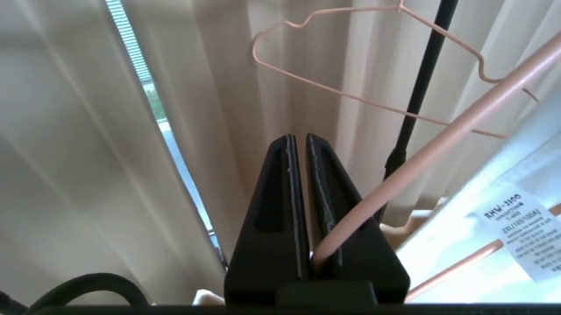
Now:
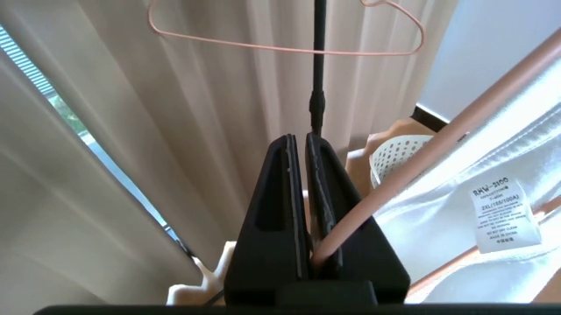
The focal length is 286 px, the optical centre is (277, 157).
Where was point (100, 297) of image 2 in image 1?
[140, 283]
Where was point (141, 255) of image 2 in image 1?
[182, 252]
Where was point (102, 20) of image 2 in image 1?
[212, 41]
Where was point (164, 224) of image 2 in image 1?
[209, 228]
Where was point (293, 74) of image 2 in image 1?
[374, 121]
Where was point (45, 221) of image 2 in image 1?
[114, 200]
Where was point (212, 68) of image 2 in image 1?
[296, 100]
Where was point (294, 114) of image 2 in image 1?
[364, 159]
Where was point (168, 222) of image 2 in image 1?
[214, 228]
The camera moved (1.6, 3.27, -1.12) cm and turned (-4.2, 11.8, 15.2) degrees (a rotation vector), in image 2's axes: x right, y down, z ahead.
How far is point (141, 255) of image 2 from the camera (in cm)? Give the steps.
Same point in image 1: (182, 252)
Lens distortion: small
Without the rotation = (182, 252) rotated by (4.2, -11.8, -15.2) degrees = (144, 267)
Shift in y = 267 - 255 = 12 px
Pixels from centre = 267 - 157 = 110 px
Depth = (focal length * move down - pixels from centre * move ahead) / shift = (286 * 3.27 - 110 * (-1.12)) / 12 = (935.22 - (-123.2)) / 12 = 1058.42 / 12 = 88.2 cm
